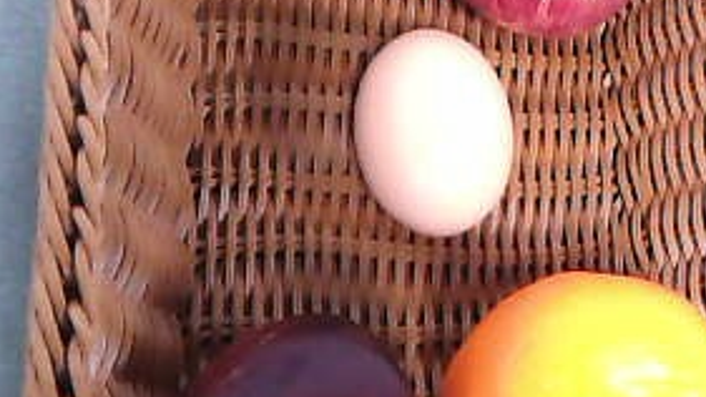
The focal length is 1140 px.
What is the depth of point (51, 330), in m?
0.24
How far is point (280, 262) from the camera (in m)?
0.32
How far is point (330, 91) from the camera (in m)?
0.33
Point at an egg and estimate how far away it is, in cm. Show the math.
Location: (433, 121)
Endpoints: (433, 31), (433, 234)
Span in pixels = 234 − 31 = 203 px
Real span ≈ 5.6 cm
Distance = focal length × real span / span in pixels = 1140 × 5.6 / 203 = 31.4 cm
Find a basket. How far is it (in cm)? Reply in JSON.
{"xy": [209, 209], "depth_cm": 30.9}
